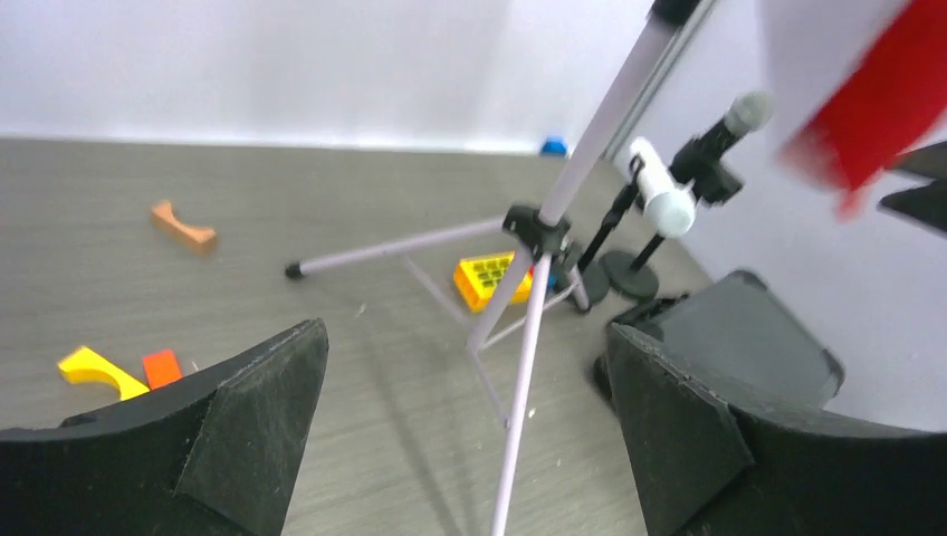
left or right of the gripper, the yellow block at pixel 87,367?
left

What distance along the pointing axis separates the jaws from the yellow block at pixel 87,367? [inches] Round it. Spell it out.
five inches

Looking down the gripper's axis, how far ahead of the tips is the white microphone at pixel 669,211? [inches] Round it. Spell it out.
eleven inches

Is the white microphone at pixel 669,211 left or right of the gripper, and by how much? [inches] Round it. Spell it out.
eight inches right

